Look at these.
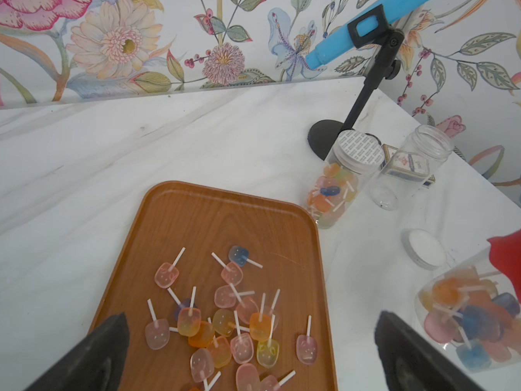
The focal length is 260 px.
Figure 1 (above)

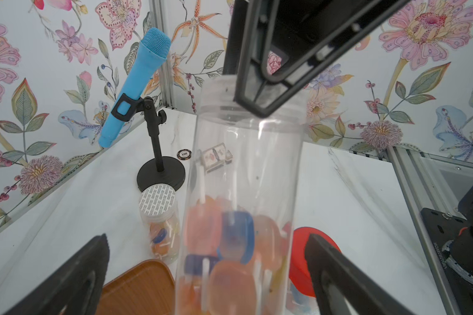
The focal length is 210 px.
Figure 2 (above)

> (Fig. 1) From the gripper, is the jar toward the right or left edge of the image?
right
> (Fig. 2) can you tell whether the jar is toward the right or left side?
left
